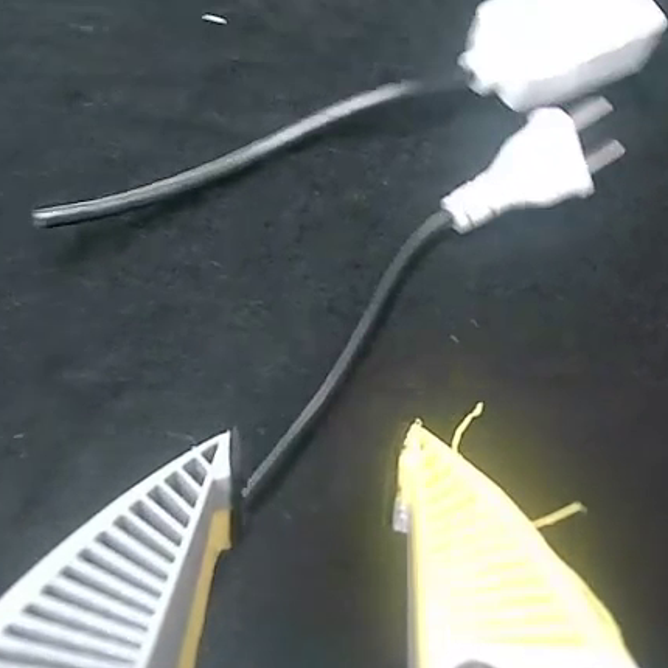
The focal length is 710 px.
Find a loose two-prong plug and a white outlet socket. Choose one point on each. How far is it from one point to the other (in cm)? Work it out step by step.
Loose two-prong plug: at (532, 165), depth ≈ 18.7 cm
White outlet socket: at (560, 38), depth ≈ 19.7 cm
Gap in the image plane ≈ 3.9 cm
Depth gap = 19.7 - 18.7 = 1.0 cm
Straight-line distance = √(gap in the image plane² + depth gap²) = √(3.9² + 1.0²) = 4.0 cm
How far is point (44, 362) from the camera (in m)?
0.171
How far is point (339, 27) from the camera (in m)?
0.219
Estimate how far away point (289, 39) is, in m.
0.215
